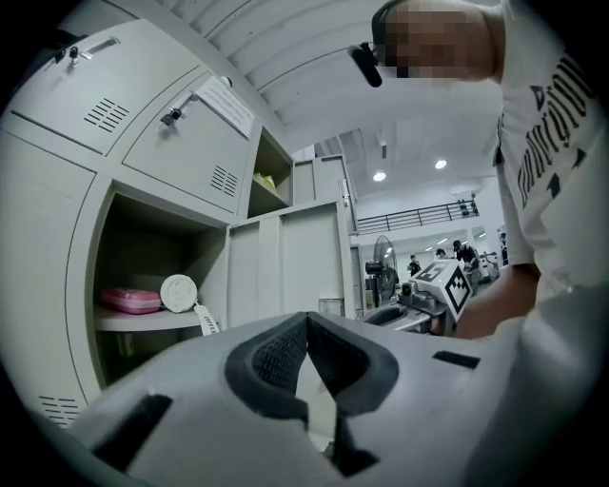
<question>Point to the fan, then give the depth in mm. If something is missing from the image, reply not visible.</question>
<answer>(381,265), 1515 mm</answer>
